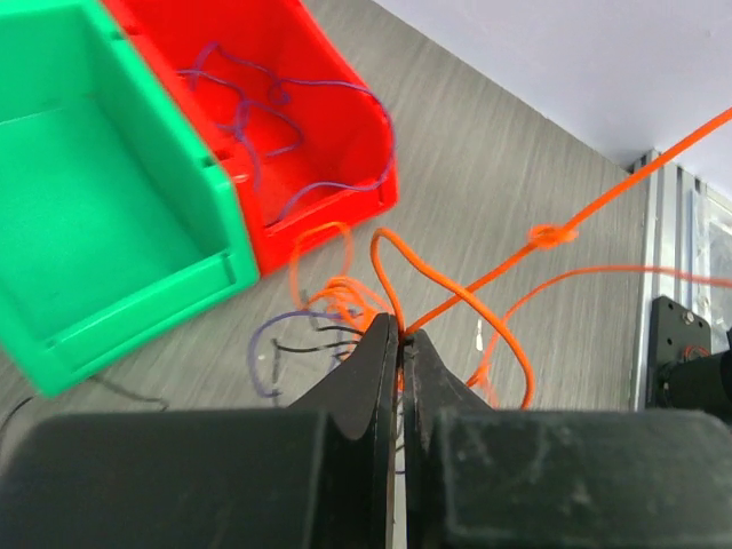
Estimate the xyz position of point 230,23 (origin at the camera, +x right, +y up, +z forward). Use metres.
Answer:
(-0.094, 0.177, 0.356)

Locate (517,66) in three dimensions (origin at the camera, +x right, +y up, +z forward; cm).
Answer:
(16.9, 23.0, 53.3)

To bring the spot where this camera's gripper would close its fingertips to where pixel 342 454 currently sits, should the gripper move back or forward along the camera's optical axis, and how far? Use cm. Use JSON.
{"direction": "back", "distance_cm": 10.7}

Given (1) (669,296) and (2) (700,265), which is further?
(2) (700,265)

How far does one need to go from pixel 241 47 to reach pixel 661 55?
411 millimetres

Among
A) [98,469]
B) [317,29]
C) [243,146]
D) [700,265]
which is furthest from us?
[700,265]

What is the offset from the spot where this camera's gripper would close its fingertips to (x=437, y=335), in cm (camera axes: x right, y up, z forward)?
(4.4, -2.7, 21.6)

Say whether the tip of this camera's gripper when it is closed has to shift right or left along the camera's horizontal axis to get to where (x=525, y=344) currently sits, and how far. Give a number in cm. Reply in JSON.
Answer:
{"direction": "right", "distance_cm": 11.9}

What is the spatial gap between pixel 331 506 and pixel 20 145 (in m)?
0.356

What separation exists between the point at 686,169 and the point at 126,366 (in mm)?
632

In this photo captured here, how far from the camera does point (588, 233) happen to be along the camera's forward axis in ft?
1.538

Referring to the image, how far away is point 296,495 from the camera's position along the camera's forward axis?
0.106 feet

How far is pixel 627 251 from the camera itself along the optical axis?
0.480 meters

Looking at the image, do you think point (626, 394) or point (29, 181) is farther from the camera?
point (626, 394)

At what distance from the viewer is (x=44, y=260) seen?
29.4cm

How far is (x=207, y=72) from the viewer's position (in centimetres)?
37.8

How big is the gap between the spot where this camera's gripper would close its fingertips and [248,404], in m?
0.182

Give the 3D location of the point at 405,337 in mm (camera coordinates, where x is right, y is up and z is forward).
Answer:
(11, -16, 127)

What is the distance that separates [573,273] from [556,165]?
0.125m

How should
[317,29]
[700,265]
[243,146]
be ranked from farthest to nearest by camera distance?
[700,265] → [243,146] → [317,29]

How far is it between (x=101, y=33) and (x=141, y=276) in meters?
0.135

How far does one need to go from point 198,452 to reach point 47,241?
0.317m

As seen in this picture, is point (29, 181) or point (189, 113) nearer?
point (189, 113)

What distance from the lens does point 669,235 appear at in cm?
51.4

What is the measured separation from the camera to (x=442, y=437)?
0.037 meters

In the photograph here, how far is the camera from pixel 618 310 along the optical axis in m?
0.442

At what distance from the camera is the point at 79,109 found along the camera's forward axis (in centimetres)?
33.6
